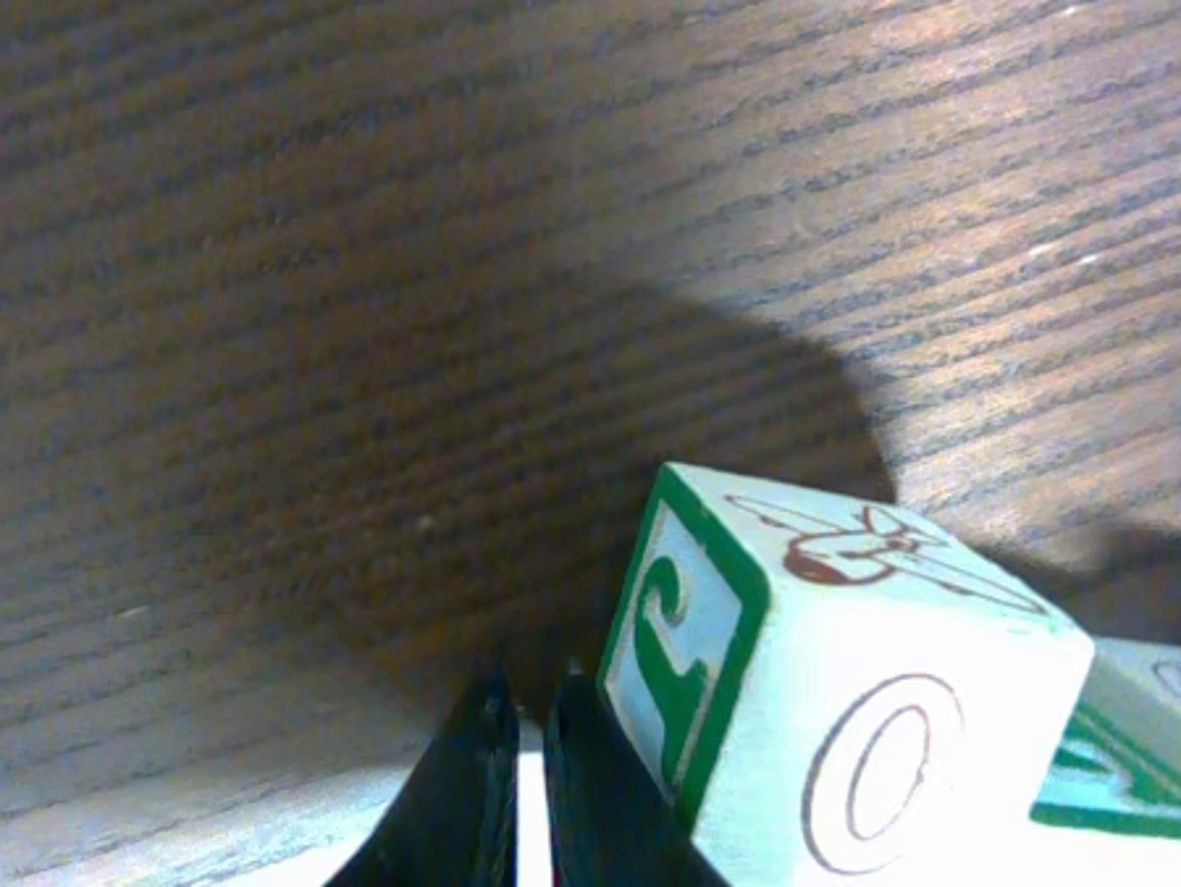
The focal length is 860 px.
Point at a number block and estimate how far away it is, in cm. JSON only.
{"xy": [846, 673], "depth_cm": 6.9}
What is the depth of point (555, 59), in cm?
8.0
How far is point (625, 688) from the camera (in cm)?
8.9
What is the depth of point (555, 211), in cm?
8.4
